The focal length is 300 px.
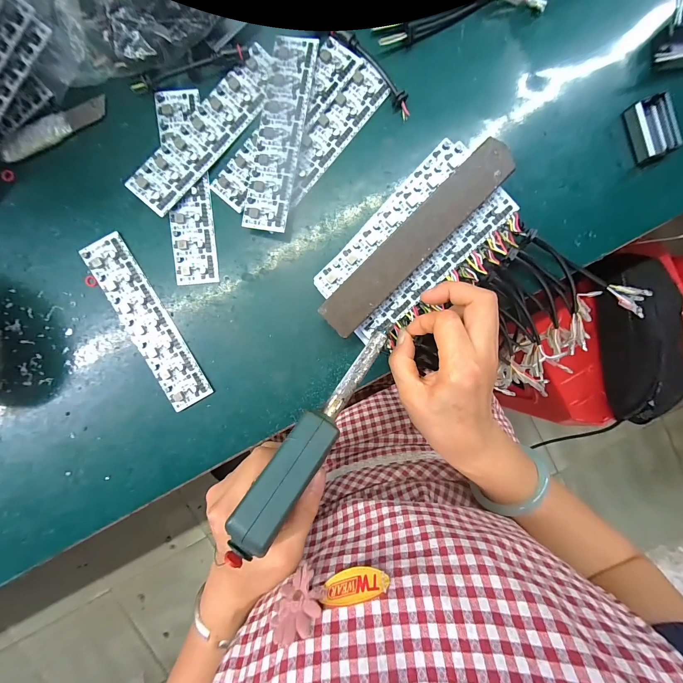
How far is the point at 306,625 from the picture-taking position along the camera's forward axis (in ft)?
0.556

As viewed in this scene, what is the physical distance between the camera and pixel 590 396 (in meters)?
0.543

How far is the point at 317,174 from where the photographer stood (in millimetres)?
278

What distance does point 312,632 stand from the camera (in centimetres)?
16.7

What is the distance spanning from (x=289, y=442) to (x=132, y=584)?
1.396 m

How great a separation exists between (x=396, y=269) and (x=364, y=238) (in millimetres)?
45

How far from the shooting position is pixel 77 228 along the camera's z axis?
276mm

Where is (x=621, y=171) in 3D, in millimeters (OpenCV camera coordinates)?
(267, -162, 282)

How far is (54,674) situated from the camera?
1.051m

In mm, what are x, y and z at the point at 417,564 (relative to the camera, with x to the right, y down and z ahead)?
(47, 138, 182)

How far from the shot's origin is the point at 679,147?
10.70 inches

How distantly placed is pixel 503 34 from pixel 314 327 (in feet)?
1.052

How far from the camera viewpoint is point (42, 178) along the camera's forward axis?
0.897ft

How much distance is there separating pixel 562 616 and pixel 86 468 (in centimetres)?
39.4

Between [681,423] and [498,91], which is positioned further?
[681,423]

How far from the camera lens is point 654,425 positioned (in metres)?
1.064

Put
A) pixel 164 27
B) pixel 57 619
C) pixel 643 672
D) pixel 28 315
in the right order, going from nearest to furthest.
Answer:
pixel 643 672 < pixel 164 27 < pixel 28 315 < pixel 57 619

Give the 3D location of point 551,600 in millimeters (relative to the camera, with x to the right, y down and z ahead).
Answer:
(114, 141, 160)

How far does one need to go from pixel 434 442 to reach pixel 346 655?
134mm

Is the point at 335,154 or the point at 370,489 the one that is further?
the point at 370,489

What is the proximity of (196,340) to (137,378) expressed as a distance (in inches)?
2.64

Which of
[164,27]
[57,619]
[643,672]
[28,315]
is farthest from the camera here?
[57,619]

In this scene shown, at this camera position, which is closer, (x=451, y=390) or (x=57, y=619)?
(x=451, y=390)
